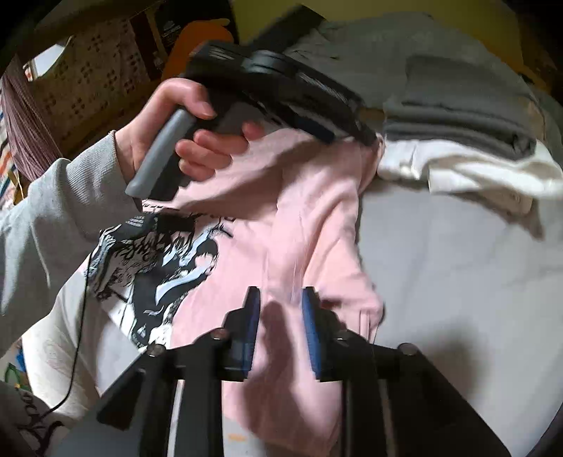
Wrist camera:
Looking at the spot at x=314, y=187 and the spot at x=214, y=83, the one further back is the spot at x=314, y=187.
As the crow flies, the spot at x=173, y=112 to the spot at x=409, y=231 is 19.8 centimeters.
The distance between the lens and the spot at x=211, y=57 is 9.5 centimeters.
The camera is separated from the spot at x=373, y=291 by 11.5 centimeters.
